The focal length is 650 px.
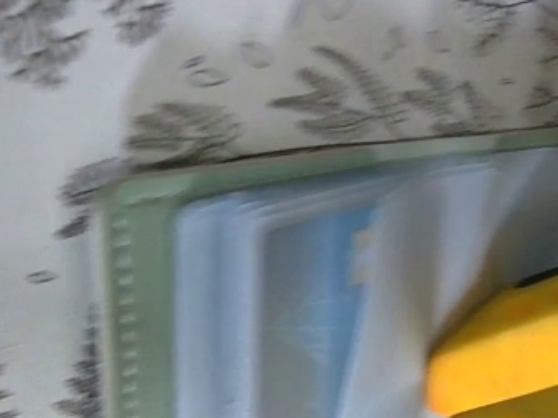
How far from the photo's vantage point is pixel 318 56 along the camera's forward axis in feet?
0.39

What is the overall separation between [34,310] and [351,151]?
0.06 meters

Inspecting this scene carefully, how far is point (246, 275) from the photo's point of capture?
107mm

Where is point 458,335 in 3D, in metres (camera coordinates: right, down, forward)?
(0.044, 0.031, 0.154)

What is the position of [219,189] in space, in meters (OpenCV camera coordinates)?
(-0.009, -0.003, 0.106)

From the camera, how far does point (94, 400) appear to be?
10.7cm

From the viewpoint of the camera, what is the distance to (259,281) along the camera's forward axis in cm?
10.9

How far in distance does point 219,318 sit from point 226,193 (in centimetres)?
2.0

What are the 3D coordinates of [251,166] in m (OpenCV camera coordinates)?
(-0.004, -0.007, 0.112)

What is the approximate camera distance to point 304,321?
11.8 cm

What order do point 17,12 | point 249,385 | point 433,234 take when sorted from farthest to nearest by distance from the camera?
point 433,234
point 249,385
point 17,12

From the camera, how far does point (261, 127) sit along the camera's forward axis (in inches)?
4.56

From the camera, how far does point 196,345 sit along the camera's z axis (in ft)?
0.35

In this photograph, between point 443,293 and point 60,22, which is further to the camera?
point 443,293

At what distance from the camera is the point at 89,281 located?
4.03 inches

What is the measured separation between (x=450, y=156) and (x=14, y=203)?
0.298 feet

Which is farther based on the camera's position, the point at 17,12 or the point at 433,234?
the point at 433,234

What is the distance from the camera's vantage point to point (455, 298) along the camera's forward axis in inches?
5.96

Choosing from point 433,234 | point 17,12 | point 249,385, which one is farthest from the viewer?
point 433,234

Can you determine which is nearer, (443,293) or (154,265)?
(154,265)

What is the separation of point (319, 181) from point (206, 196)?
0.078 feet

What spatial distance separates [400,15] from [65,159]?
72 millimetres

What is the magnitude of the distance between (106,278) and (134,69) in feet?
0.10
